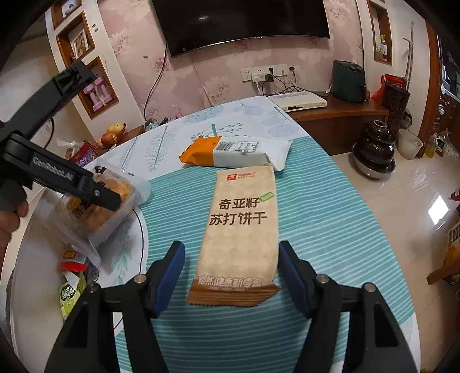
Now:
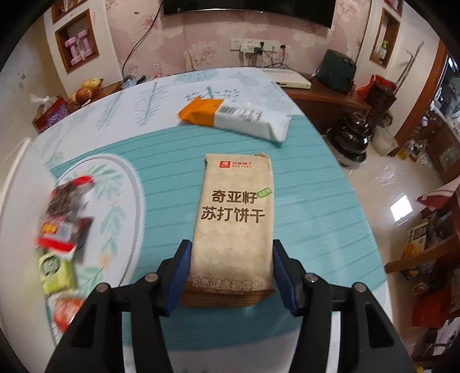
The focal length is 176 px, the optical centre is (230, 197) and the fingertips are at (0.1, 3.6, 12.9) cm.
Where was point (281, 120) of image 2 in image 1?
[281, 147]
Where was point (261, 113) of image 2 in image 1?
[257, 144]
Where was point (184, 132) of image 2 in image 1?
[187, 174]
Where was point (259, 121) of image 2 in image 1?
[255, 152]
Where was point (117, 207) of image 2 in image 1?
[126, 248]
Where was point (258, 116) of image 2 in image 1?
[254, 147]
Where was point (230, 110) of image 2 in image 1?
[227, 146]
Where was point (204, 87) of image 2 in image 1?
[209, 125]
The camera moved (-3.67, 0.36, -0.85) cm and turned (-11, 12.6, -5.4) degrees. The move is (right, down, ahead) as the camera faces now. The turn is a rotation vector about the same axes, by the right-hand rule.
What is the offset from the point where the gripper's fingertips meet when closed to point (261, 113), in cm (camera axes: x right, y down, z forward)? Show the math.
Match in image 1: (257, 144)
Lens distortion: small
With the camera's turn undone = (257, 144) rotated by (11, -12.6, 5.4) degrees = (225, 107)
Shift in x = 225 - 261 = -36 px
Pixels from centre = 225 - 230 = -5 px
Depth = (focal length * move right - pixels from centre * move ahead) / shift = (176 * (-3.67) - (-5) * (-0.85)) / (-36) = (-645.92 - 4.25) / (-36) = -650.17 / (-36) = 18.1 cm
Right of the camera ~ 3.4 cm
Down from the camera ~ -9.5 cm
From the fingertips = (right, down, depth) - fingertips = (3.4, -9.5, 18.1) - (0.1, 3.6, 12.9) = (3.3, -13.1, 5.2) cm
Would closing now pinch that exact spot? no
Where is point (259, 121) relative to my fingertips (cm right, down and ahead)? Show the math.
Match in image 1: (255, 152)
Lens distortion: small
With the camera's turn undone = (255, 152) rotated by (11, -12.6, 5.4) degrees = (222, 115)
Shift in x = 222 - 259 = -37 px
Pixels from centre = 222 - 230 = -8 px
Depth = (focal length * move right - pixels from centre * move ahead) / shift = (176 * (-3.67) - (-8) * (-0.85)) / (-37) = (-645.92 - 6.8) / (-37) = -652.72 / (-37) = 17.6 cm
Right of the camera ~ 3.1 cm
Down from the camera ~ -8.2 cm
From the fingertips = (right, down, depth) - fingertips = (3.1, -8.2, 17.6) - (0.1, 3.6, 12.9) = (3.0, -11.8, 4.7) cm
Would closing now pinch that exact spot? no
